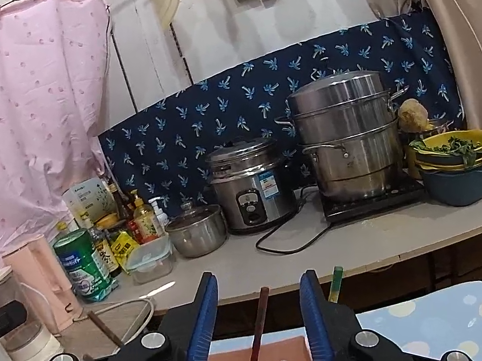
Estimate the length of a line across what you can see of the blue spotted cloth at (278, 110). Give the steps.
Actual span ≈ 50.8 cm
Edge pixels: (259, 57), (306, 185)
Apparent span = √((306 − 259)² + (185 − 57)²) = 136 px
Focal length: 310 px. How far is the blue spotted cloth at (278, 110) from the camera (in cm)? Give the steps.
Distance = focal length × actual span ÷ apparent span = 310 × 50.8 ÷ 136 = 115.8 cm
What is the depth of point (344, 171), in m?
0.752
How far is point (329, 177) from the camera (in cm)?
79.4
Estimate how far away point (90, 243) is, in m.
0.811
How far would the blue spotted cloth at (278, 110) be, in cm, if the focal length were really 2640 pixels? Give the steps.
Distance = focal length × actual span ÷ apparent span = 2640 × 50.8 ÷ 136 = 986.1 cm
